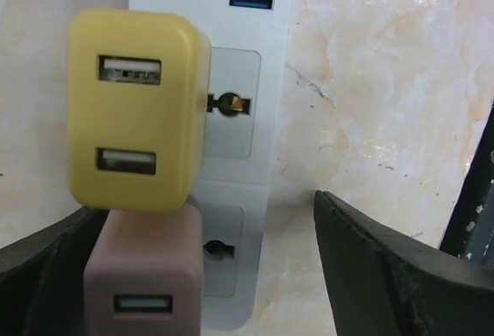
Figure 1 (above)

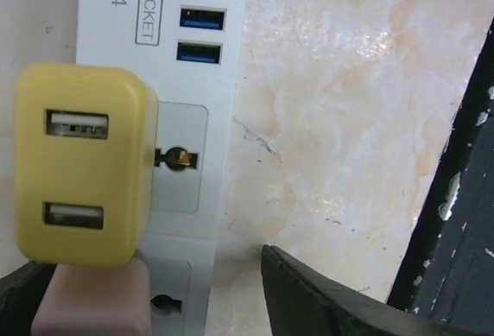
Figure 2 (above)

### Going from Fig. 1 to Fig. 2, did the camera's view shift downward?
no

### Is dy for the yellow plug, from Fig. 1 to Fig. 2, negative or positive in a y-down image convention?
positive

